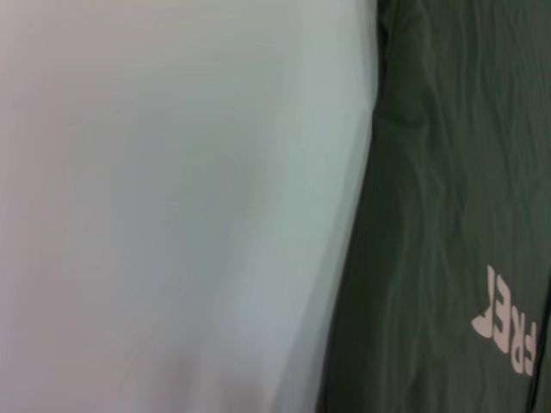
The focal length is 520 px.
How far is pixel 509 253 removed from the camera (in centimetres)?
41.6

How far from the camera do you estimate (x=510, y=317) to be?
405mm

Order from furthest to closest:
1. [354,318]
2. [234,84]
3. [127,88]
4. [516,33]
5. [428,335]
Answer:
[516,33] > [428,335] > [354,318] > [234,84] > [127,88]

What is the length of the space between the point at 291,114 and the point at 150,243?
0.295 ft

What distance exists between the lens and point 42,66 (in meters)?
0.13

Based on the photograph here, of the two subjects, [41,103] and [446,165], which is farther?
[446,165]

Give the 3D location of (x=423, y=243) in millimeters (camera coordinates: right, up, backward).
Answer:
(79, -18, -272)

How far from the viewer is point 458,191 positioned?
0.34m

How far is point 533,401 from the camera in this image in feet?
1.41

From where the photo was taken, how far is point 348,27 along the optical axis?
258 millimetres

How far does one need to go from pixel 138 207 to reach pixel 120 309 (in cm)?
2.9

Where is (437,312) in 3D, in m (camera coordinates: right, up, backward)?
(0.093, -0.058, -0.292)

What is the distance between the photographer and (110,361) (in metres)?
0.14

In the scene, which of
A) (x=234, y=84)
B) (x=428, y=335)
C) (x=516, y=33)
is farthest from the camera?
(x=516, y=33)

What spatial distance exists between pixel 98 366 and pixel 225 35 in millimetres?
118

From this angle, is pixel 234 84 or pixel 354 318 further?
pixel 354 318

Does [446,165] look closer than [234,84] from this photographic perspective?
No

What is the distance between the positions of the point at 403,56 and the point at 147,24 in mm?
165

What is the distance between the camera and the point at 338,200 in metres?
0.23

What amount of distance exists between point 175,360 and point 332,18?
17.3 cm

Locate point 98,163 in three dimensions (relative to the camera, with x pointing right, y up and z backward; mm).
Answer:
(-46, 12, -143)

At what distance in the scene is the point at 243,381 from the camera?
0.18 meters

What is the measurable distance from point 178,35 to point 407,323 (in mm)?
163
